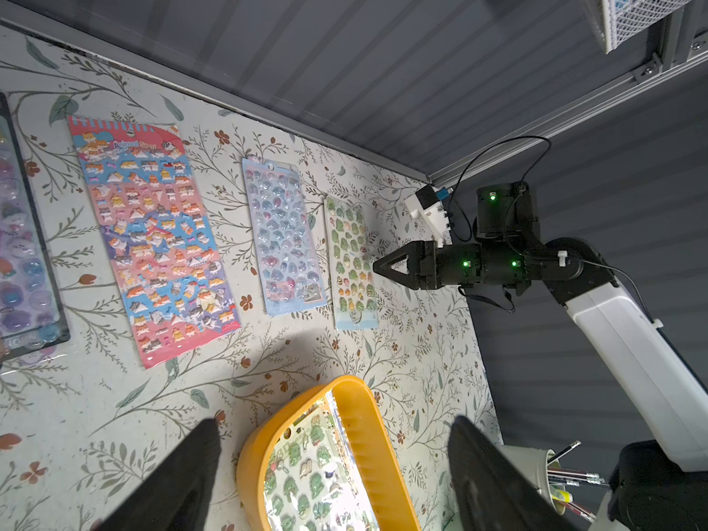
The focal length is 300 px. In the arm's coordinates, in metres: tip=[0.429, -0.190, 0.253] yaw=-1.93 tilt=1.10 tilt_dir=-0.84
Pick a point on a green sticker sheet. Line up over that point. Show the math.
Green sticker sheet: pixel (352, 277)
Where the gripper would land: (144, 420)
Offset right in the picture ≈ 0.248 m
Offset up in the picture ≈ 0.186 m
Picture right, in the arm's axes = (cos(yaw), sin(yaw)) = (cos(-1.93), sin(-1.93)) = (-0.352, -0.936)
Picture up, in the arm's axes = (-sin(yaw), cos(yaw)) = (0.936, -0.352)
Move = offset right * picture right + offset up * picture up = 0.248 * (-0.352, -0.936) + 0.186 * (0.936, -0.352) = (0.087, -0.298) m
Target = tip + move = (0.429, -0.190) + (0.087, -0.298) = (0.516, -0.488) m
Length of the move = sqrt(0.087^2 + (-0.298)^2) = 0.310 m
Lined up already (within 0.02 m)? 0.310 >= 0.02, so no
